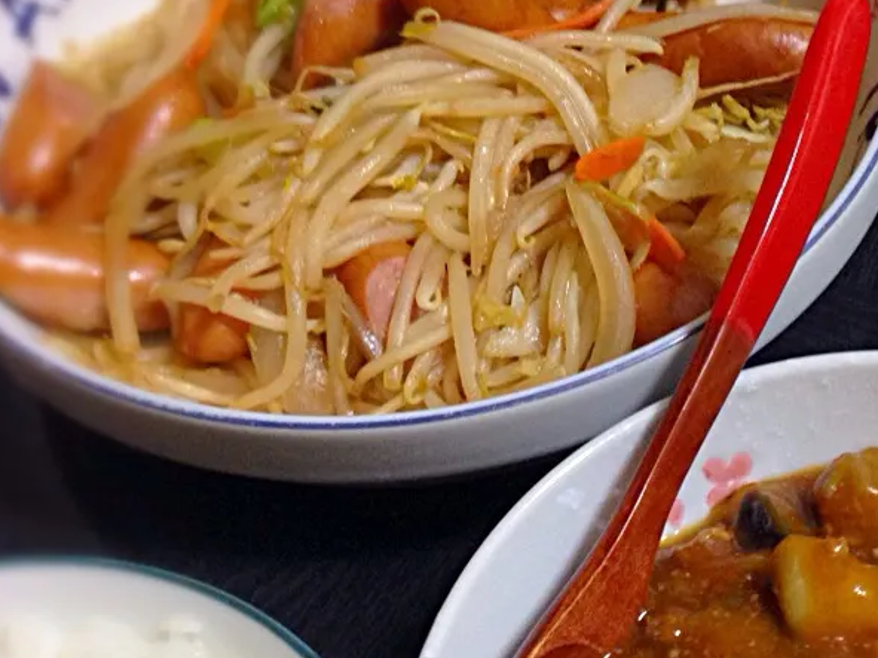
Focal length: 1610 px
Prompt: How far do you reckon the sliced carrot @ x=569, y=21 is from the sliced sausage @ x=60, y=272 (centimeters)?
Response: 13.3 centimetres.

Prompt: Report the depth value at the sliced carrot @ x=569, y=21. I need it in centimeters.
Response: 39.1 centimetres.

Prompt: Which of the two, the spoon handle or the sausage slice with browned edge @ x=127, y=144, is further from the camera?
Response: The sausage slice with browned edge.

